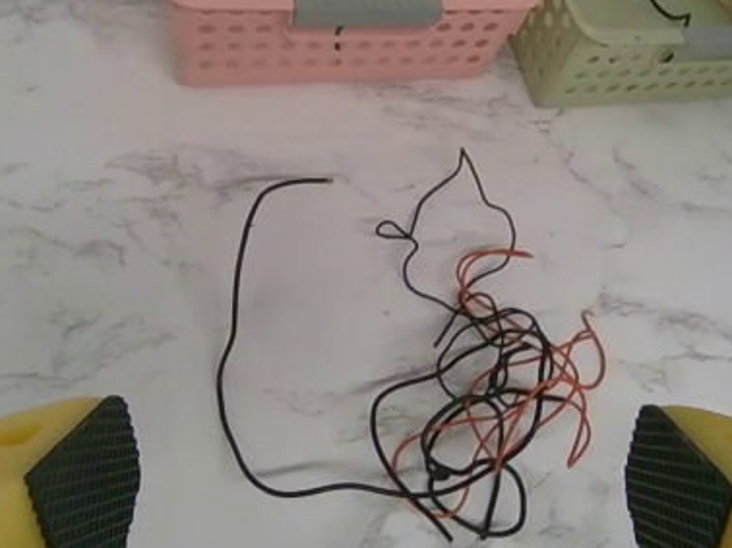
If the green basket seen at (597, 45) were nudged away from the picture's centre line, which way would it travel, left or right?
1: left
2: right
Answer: 2
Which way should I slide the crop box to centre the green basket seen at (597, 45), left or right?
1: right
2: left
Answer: 1
